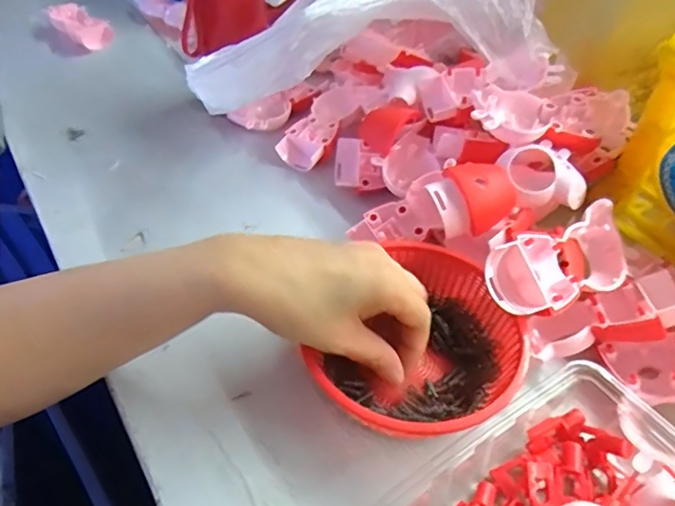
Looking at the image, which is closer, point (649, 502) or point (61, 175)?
point (649, 502)

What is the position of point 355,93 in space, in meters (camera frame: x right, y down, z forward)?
(0.017, -0.155, 0.525)

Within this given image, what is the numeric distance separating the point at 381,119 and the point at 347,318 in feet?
0.709

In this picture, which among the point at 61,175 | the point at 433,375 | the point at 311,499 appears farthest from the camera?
the point at 61,175

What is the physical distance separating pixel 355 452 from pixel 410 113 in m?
0.264

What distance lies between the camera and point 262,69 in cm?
40.9

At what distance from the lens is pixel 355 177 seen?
0.466 m

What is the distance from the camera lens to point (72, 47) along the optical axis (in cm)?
66.8

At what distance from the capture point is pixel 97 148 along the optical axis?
0.533m

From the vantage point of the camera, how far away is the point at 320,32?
40.3 centimetres

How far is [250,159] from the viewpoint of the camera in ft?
1.699

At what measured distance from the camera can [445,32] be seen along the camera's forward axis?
0.578 meters

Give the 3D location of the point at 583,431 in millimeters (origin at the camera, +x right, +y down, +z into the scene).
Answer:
(144, 105, 326)

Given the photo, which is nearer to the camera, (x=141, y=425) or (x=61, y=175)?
(x=141, y=425)

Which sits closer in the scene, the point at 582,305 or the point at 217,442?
the point at 217,442

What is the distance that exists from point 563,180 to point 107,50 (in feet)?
1.921

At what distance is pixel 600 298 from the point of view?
0.368 m

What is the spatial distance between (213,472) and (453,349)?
17.2 cm

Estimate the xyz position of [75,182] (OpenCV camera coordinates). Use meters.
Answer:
(-0.248, -0.067, 0.490)

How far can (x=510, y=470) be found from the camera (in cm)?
31.2

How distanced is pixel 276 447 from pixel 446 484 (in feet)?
0.334

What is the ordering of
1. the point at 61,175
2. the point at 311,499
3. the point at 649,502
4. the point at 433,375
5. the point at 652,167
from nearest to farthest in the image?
the point at 649,502
the point at 311,499
the point at 433,375
the point at 652,167
the point at 61,175

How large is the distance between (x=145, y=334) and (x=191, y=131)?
291mm
